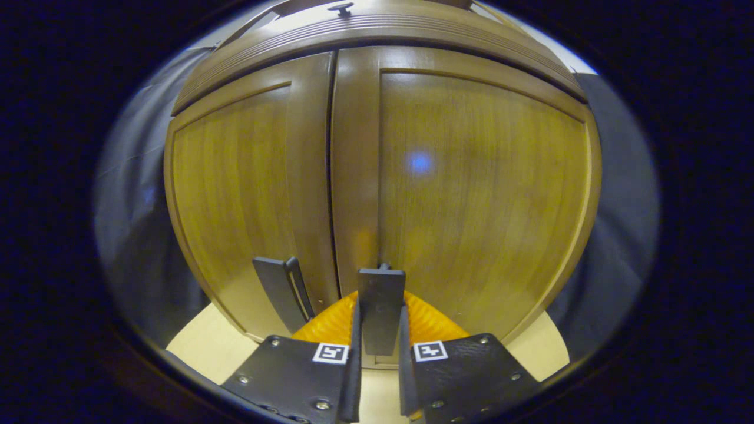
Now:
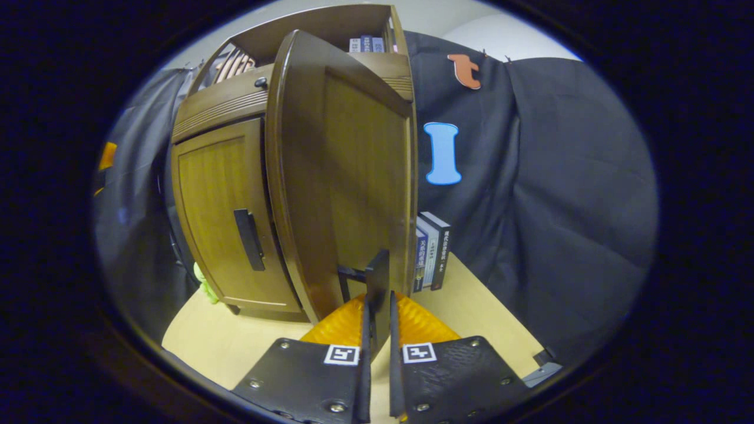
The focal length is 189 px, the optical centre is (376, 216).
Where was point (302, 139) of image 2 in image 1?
moved
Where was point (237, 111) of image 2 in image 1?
moved
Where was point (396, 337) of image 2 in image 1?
on the gripper
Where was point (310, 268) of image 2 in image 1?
moved
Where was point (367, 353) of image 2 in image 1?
on the gripper
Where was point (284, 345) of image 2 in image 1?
on the gripper
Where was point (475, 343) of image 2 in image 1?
on the gripper
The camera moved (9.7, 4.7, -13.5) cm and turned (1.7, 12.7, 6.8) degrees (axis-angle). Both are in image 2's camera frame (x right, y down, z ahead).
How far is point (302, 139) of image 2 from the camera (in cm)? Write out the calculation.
In image 1: it moved, so can't triangulate
Depth ≈ 8.7 cm
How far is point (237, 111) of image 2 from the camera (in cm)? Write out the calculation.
In image 1: it moved, so can't triangulate
Depth ≈ 11.8 cm
